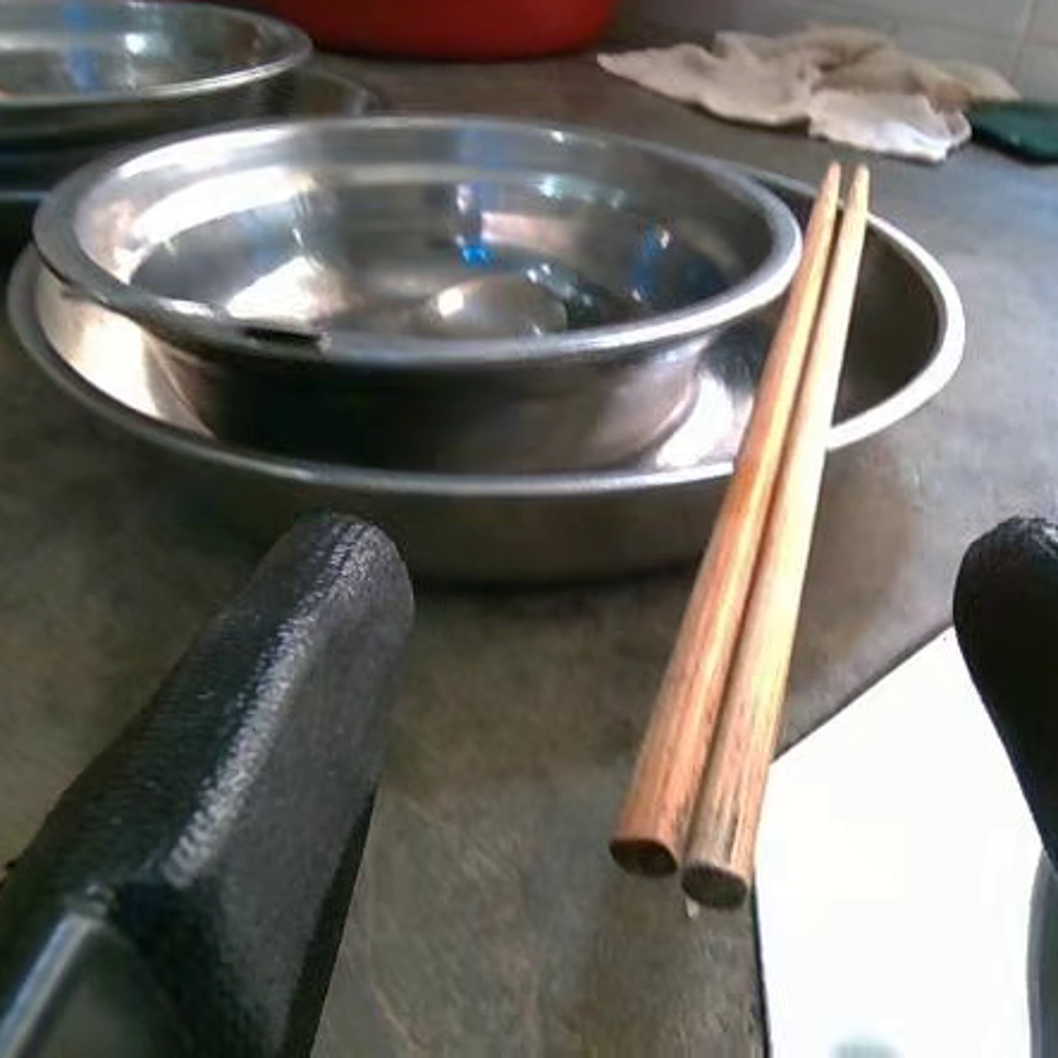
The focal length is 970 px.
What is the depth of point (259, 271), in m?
0.218
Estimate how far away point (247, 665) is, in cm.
6.9
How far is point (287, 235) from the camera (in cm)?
22.6
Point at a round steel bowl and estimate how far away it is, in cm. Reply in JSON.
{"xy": [469, 294], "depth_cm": 23.5}
